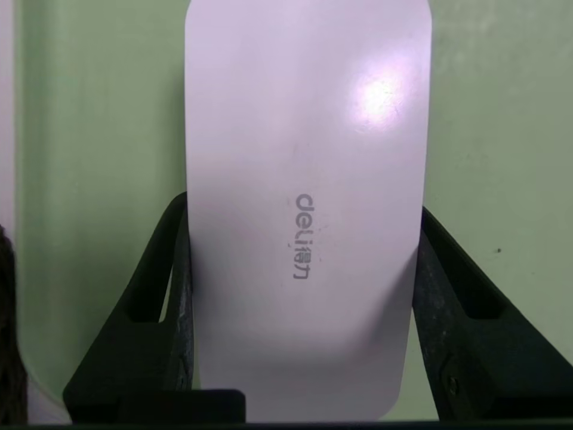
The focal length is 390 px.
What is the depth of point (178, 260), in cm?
10.3
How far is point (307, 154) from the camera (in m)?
0.109
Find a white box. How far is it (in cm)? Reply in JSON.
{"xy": [304, 149], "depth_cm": 10.9}
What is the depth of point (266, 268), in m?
0.115
